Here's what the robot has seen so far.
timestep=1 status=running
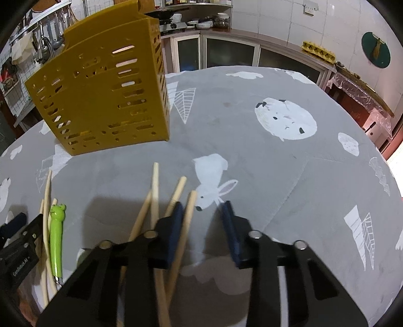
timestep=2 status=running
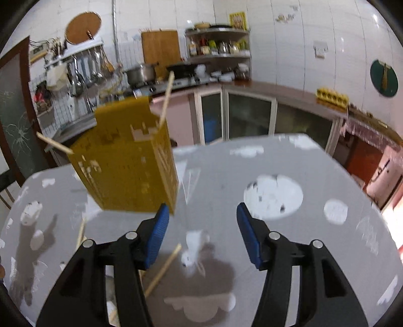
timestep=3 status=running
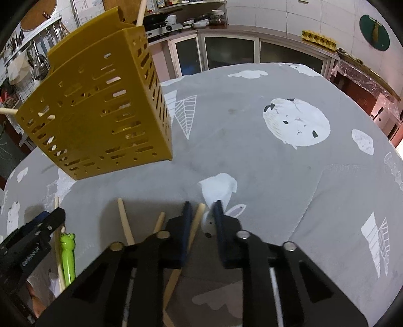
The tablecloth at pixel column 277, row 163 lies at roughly 5.5 in from the camera.
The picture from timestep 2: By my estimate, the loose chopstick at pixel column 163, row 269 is 6.3 in from the camera.
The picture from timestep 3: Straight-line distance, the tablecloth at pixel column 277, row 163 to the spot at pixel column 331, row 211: 2.9 in.
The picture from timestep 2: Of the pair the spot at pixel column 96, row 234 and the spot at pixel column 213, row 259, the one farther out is the spot at pixel column 96, row 234.
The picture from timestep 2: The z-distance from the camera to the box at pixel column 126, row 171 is 7.3 in.
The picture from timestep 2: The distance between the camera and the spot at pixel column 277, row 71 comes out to 51.9 in.
